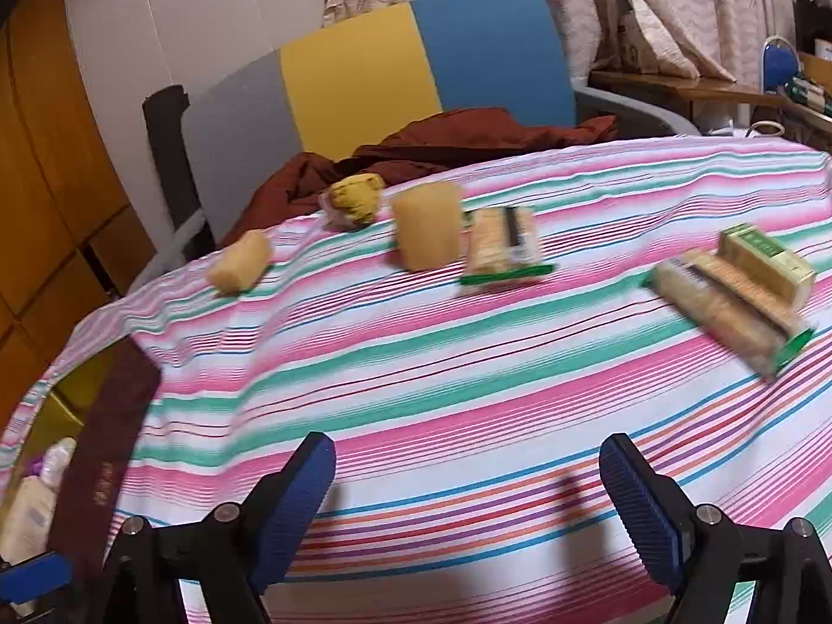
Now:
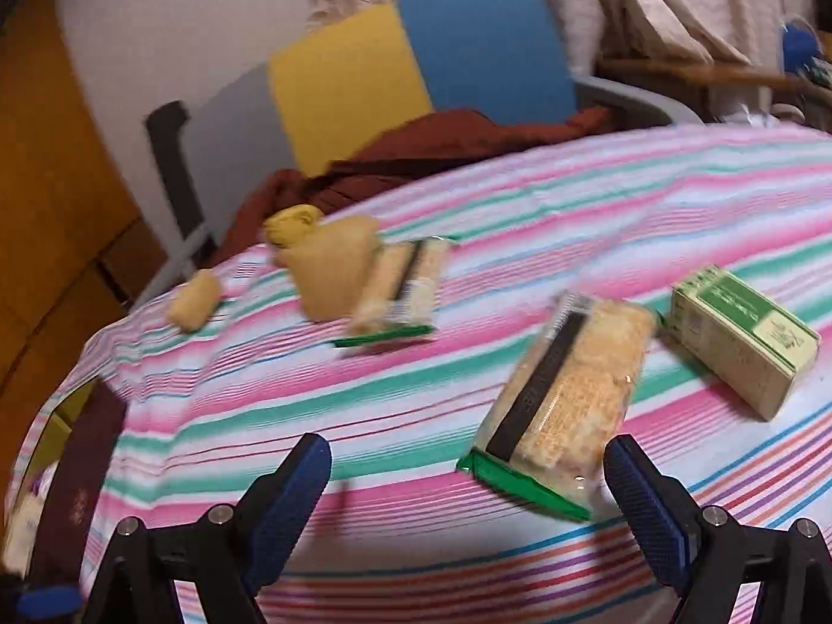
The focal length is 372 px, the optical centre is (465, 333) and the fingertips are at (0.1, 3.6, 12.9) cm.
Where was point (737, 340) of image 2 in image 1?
[762, 263]
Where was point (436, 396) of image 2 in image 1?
[573, 318]
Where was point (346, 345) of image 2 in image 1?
[472, 283]
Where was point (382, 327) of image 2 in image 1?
[506, 267]
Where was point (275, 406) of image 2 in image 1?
[398, 341]
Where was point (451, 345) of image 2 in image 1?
[570, 284]
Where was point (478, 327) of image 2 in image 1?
[586, 271]
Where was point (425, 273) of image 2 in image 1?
[527, 229]
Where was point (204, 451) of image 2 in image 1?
[303, 395]
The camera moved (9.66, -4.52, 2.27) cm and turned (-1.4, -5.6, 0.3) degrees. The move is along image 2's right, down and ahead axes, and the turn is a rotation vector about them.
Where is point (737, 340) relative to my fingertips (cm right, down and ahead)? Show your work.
Match in image 1: (762, 263)
Lens distortion: too large to triangulate
Depth by eye ≈ 11.9 cm
Right of the camera ≈ 10.9 cm
Down from the camera ≈ 0.3 cm
From the fingertips = (right, down, depth) − fingertips = (10.9, 0.3, 11.9) − (0.1, 3.6, 12.9) = (10.8, -3.3, -1.0) cm
Between the fingers? no
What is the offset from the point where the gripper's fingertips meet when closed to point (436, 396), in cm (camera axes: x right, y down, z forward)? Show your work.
Match in image 1: (573, 318)
Lens distortion: small
With the camera's turn undone = (573, 318) rotated by (1.4, 5.6, -0.3) degrees = (614, 308)
Disparity in x = 614 − 436 = 178 px
Pixels from centre = 614 − 465 = 149 px
Depth = (focal length × move right − pixels from centre × move ahead) ÷ disparity = (372 × 9.66 − 149 × 2.27) ÷ 178 = (3593.52 − 338.23) ÷ 178 = 3255.29 ÷ 178 = 18.3 cm
Right of the camera = (x − centre x) × depth ÷ focal length = (436 − 465) × 18.3 ÷ 372 = -1.4 cm
Down from the camera = (y − centre y) × depth ÷ focal length = (396 − 333) × 18.3 ÷ 372 = 3.1 cm
From the fingertips = (right, down, depth) − fingertips = (-1.4, 3.1, 18.3) − (0.1, 3.6, 12.9) = (-1.5, -0.5, 5.4) cm
Between the fingers? no
